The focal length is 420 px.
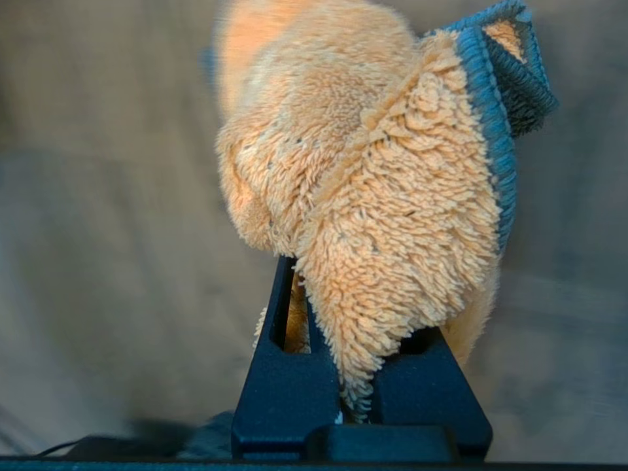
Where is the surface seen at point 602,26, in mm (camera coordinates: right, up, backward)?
(94, 68, -138)

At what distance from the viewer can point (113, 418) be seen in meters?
0.54

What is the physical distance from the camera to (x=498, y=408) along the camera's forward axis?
25.6 centimetres

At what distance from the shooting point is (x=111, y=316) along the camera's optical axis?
393 mm

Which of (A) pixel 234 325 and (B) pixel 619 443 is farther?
(A) pixel 234 325

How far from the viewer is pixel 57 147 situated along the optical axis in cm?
28.6

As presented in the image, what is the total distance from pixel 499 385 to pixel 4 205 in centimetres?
41.6

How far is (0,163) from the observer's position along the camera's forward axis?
1.063 ft

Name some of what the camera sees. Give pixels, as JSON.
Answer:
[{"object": "orange cloth", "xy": [367, 197]}]

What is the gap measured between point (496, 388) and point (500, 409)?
0.79 inches

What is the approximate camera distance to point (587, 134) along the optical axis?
0.16m

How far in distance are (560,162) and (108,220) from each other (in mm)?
292

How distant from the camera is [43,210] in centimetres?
33.8

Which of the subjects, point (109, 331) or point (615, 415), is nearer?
point (615, 415)

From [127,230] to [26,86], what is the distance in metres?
0.11

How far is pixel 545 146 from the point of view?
0.17 m

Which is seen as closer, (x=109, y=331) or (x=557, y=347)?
(x=557, y=347)

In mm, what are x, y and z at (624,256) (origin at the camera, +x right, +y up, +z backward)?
(130, -9, -176)
